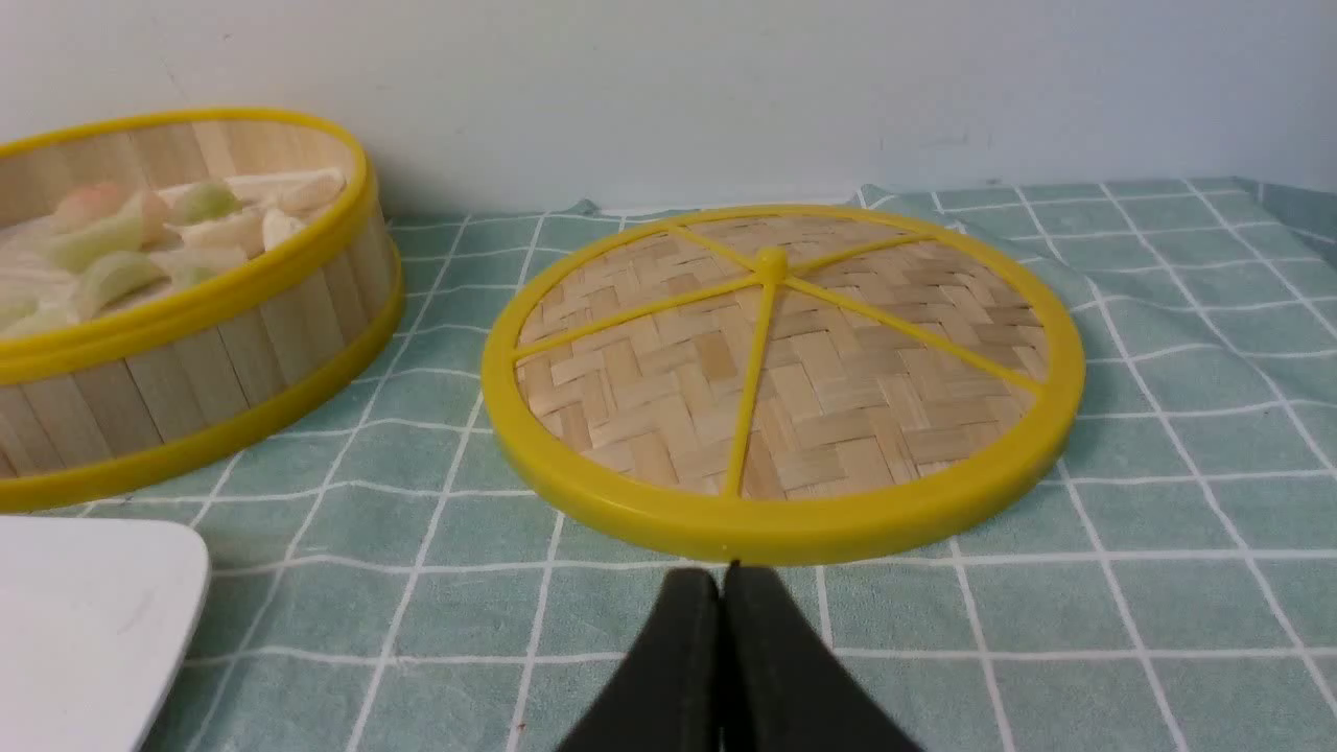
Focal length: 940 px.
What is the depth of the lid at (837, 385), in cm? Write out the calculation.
True size: about 22.7 cm
Opposite edges: (483, 385), (1082, 385)
Size in the image = 1082 - 483 = 599 px
Distance from the camera = focal length * true size / size in the image = 940 * 22.7 / 599 = 35.6 cm
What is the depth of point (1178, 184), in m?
0.51
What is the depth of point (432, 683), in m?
0.28
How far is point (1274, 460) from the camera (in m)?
0.34
